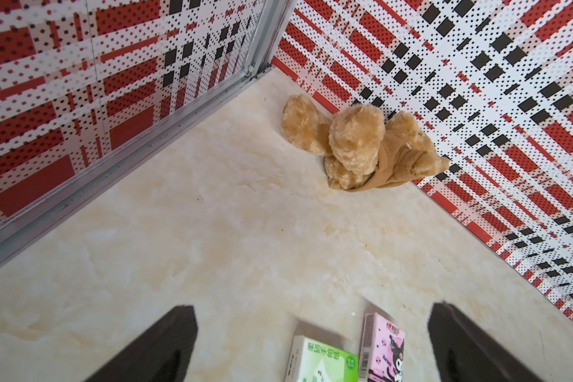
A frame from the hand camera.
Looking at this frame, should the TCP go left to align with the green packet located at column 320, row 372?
no
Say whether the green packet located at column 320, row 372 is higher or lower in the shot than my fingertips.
lower
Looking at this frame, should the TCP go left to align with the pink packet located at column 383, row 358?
no
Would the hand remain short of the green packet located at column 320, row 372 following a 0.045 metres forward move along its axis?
yes
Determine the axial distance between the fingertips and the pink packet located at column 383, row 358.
approx. 0.116 metres
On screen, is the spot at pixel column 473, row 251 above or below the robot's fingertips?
above
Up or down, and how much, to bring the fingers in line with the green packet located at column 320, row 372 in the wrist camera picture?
down: 0.205 metres
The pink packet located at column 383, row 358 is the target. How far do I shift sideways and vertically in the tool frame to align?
right: 0.087 metres and down: 0.237 metres
